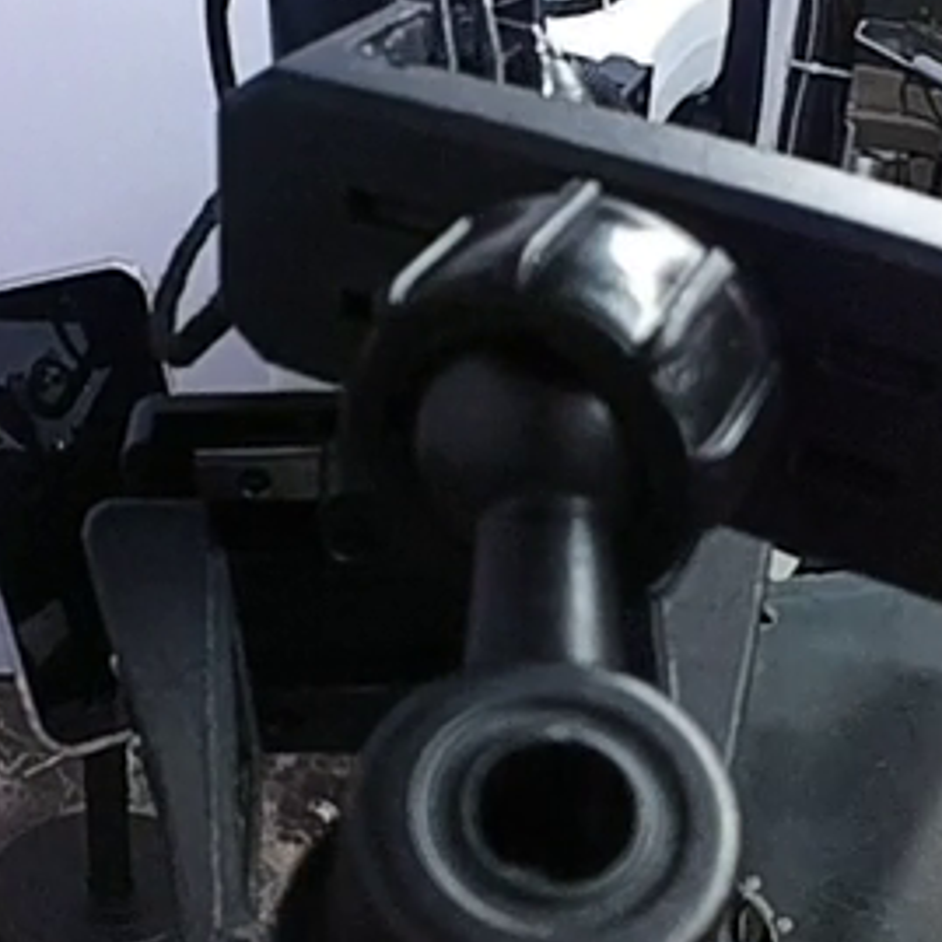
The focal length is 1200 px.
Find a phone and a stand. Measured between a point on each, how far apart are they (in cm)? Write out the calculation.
Phone: pixel (43, 362), depth ~ 36.4 cm
Stand: pixel (75, 905), depth ~ 44.4 cm
Difference in the image plane ~ 22.8 cm
Depth difference = 44.4 - 36.4 = 8.0 cm
Straight-line distance = sqrt(difference in the image plane**2 + depth difference**2) = sqrt(22.8**2 + 8.0**2) = 24.2 cm
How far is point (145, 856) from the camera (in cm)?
47.8
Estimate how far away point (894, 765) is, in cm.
62.5
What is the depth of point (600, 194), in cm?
8.1
